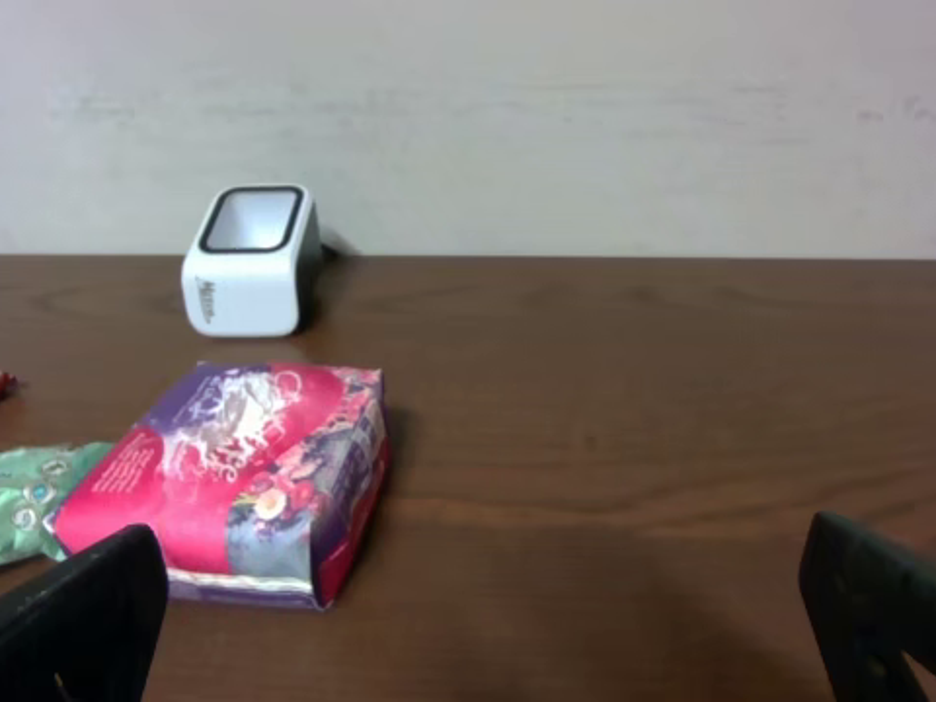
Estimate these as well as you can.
Query: How would the fingertips need to move, in cm along the camera axes x right, y down, z forward, to reach the purple-pink packet? Give x, y, z.
Result: (-10.2, 2.1, 17.8)
Query: Output the position of the scanner minus the position of the fingertips, along camera axes x right, y down, z forward, in cm.
Result: (-16.5, -10.1, 37.1)
